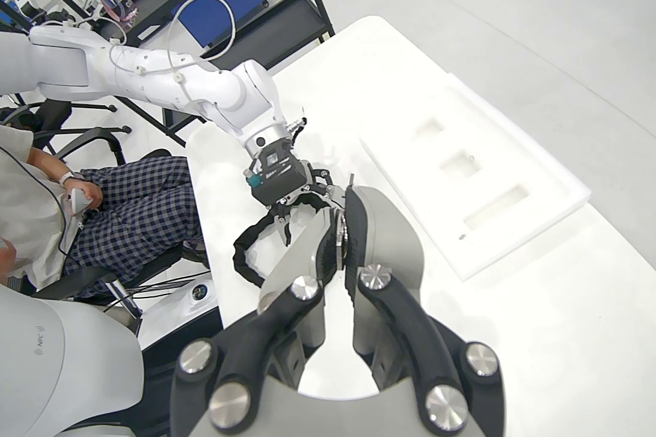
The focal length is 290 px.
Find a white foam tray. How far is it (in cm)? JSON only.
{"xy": [476, 180], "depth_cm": 42.7}
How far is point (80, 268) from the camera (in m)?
0.748
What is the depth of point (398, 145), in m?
0.494
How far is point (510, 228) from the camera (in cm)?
38.3
